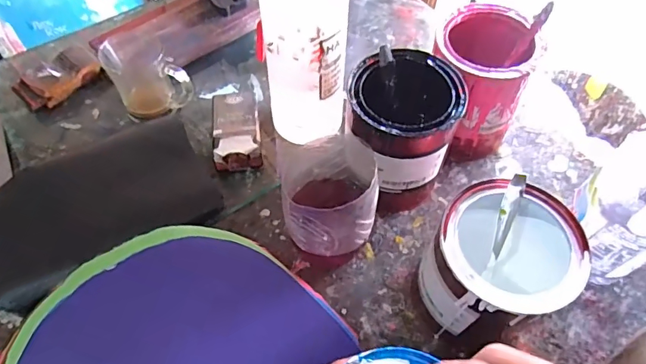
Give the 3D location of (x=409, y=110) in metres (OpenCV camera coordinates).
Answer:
(0.090, -0.074, 0.481)

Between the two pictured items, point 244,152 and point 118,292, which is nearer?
point 118,292

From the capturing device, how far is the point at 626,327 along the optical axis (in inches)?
17.76

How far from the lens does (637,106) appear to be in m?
1.019

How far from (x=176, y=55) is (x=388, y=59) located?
0.300 meters

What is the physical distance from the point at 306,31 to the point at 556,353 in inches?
15.02

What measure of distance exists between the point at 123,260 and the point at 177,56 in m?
0.286

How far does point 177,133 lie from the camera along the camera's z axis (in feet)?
1.716

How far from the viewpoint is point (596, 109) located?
1.105 metres

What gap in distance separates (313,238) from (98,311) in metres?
0.221

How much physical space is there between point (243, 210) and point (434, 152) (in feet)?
0.722

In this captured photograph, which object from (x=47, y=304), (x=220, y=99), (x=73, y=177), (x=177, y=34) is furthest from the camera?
(x=177, y=34)

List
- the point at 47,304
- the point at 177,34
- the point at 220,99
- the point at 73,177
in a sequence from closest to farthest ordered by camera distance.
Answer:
the point at 47,304
the point at 73,177
the point at 220,99
the point at 177,34

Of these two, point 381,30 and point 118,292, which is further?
point 381,30

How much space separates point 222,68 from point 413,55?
28.6 cm

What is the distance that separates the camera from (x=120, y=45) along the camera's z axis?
571 millimetres

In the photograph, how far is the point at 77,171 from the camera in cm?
49.0

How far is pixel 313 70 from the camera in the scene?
449 mm

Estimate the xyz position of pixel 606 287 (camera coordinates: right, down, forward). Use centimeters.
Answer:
(28.8, 10.7, 47.0)

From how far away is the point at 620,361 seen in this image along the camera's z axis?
39.7cm

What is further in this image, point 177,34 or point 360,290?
point 177,34

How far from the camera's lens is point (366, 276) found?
0.475 m

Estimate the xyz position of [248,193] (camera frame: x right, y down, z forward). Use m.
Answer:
(-0.085, 0.013, 0.528)
